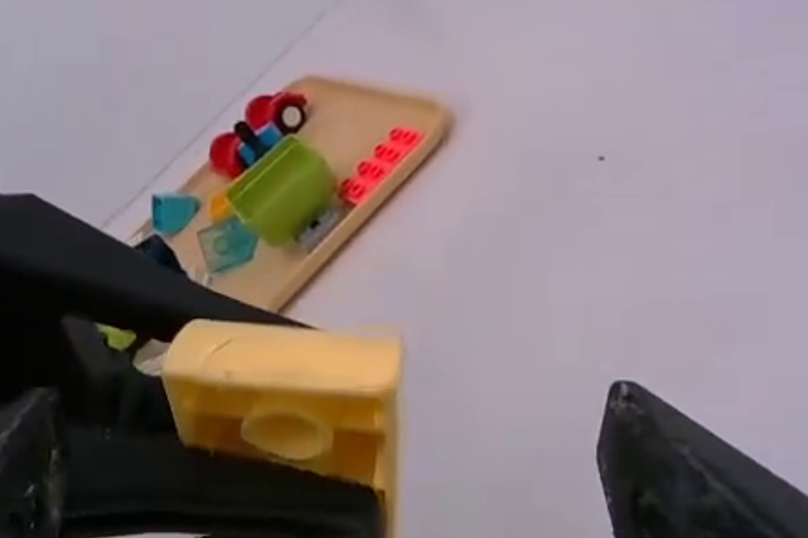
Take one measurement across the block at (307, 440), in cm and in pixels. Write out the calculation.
Real span ≈ 3.1 cm
Opposite edges: (178, 429), (396, 448)
Span in pixels = √((396 - 178)² + (448 - 429)²) = 219 px
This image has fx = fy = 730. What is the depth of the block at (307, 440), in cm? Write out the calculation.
Distance from the camera = focal length × real span / span in pixels = 730 × 3.1 / 219 = 10.3 cm
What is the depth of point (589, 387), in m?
0.269
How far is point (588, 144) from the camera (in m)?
0.372
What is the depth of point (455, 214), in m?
0.402
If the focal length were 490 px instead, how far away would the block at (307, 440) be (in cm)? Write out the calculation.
Distance from the camera = focal length × real span / span in pixels = 490 × 3.1 / 219 = 6.9 cm
